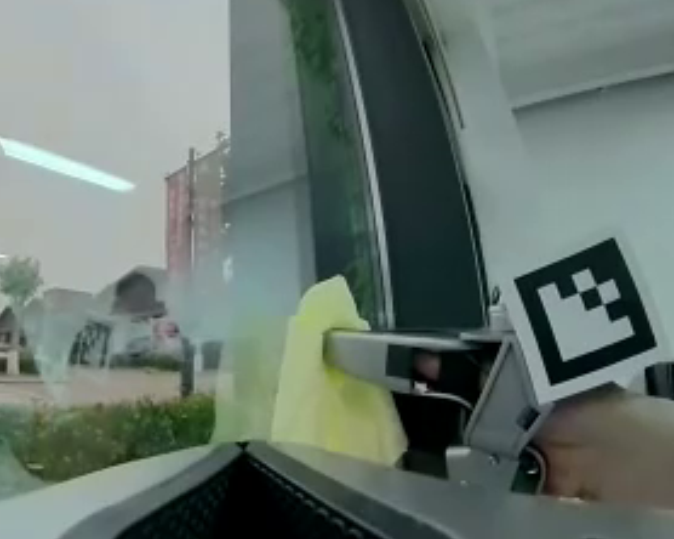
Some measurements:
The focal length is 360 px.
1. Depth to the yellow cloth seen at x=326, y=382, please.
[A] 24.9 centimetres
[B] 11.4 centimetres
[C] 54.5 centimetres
[A] 24.9 centimetres
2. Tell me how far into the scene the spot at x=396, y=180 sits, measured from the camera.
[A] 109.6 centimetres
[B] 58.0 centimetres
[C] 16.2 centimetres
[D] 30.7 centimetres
[B] 58.0 centimetres
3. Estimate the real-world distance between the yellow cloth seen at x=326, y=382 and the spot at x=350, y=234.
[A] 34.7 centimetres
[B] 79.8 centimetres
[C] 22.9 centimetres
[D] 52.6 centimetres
[A] 34.7 centimetres
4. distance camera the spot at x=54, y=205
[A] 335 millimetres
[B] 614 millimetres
[A] 335 millimetres
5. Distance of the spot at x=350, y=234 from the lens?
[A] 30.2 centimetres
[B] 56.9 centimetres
[B] 56.9 centimetres
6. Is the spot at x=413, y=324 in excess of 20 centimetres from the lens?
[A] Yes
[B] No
[A] Yes
